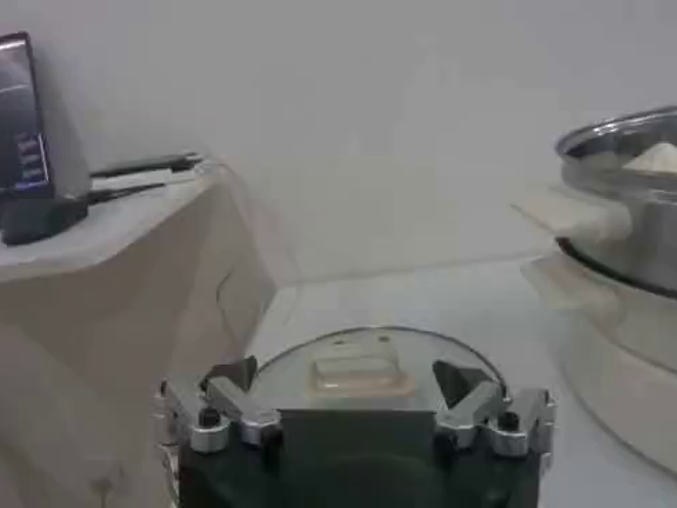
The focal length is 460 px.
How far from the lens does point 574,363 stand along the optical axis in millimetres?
397

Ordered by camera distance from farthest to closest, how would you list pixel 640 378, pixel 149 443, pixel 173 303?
1. pixel 149 443
2. pixel 173 303
3. pixel 640 378

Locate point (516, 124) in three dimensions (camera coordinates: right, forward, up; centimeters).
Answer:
(25.0, 64.7, 18.2)

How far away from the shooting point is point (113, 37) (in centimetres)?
66.2

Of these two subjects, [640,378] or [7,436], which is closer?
[640,378]

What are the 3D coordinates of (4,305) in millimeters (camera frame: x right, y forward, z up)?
(-643, 849, -100)

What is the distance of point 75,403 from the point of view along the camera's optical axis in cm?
91.7

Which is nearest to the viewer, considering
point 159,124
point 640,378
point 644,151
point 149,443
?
point 640,378

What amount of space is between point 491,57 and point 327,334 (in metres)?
0.43

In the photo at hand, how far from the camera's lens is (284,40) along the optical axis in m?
0.64

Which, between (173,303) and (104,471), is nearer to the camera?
(173,303)

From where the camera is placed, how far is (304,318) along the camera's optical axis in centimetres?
64.5

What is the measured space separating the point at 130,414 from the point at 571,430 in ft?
2.74

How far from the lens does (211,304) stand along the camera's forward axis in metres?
0.80

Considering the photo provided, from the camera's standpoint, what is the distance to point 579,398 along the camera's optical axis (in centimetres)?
40.0

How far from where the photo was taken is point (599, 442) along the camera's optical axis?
36.8cm

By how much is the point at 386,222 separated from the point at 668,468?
1.525ft

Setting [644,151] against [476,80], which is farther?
[476,80]

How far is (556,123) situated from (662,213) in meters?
0.42

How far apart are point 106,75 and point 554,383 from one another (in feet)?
2.39

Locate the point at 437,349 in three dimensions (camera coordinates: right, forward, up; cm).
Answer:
(11.1, 51.4, -10.8)

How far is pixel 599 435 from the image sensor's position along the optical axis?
37.5cm

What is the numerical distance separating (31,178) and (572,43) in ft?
2.61
